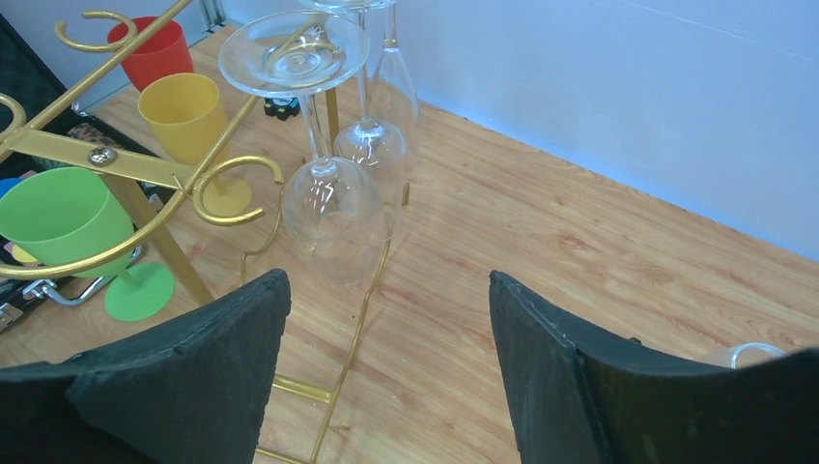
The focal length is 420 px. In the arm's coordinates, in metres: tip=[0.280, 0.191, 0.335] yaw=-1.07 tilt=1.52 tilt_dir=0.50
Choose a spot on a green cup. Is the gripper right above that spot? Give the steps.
Green cup: at (64, 217)
Going straight down, the gripper lands at: (378, 442)
Offset right in the image ≈ -0.304 m
Offset up in the image ≈ 0.164 m
Image right, in the arm's axes = (cos(yaw), sin(yaw)) = (cos(-1.07), sin(-1.07)) = (0.480, -0.877)
Image up, in the arm's axes = (-sin(yaw), cos(yaw)) = (0.877, 0.480)
Move = offset right · image right + offset up · image up = -0.304 · (0.480, -0.877) + 0.164 · (0.877, 0.480) = (-0.002, 0.345) m
New position = tip + move = (0.280, 0.191) + (-0.002, 0.345) = (0.278, 0.536) m
Length of the move = √((-0.002)² + 0.345²) = 0.345 m
Lined up (within 0.02 m)? 0.345 ≥ 0.02, so no
